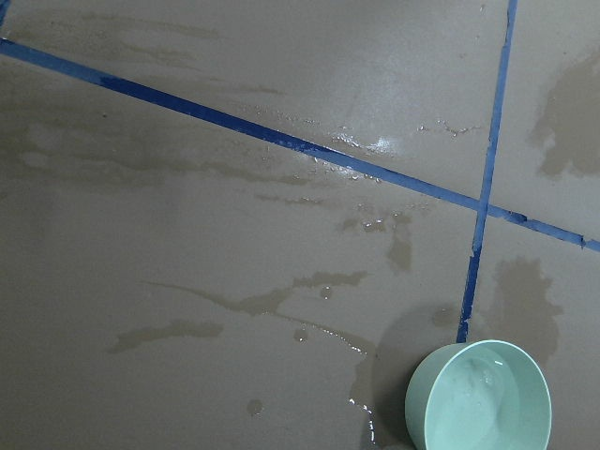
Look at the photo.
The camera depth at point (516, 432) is 36cm.
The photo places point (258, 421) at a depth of 31cm.
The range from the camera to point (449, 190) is 38cm.
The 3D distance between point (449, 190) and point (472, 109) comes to 8cm.
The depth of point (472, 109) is 40cm.
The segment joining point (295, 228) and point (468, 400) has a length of 21cm.
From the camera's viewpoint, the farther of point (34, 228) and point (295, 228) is point (295, 228).
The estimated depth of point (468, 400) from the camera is 37cm.
